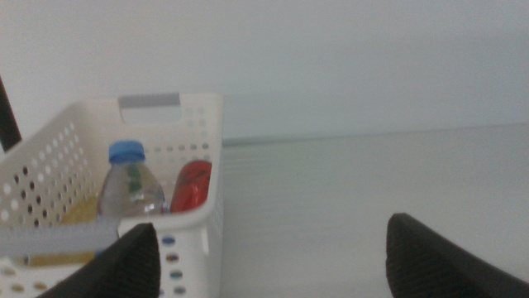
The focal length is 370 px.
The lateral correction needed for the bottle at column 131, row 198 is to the left.
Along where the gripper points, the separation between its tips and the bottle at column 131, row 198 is 22.6 cm.
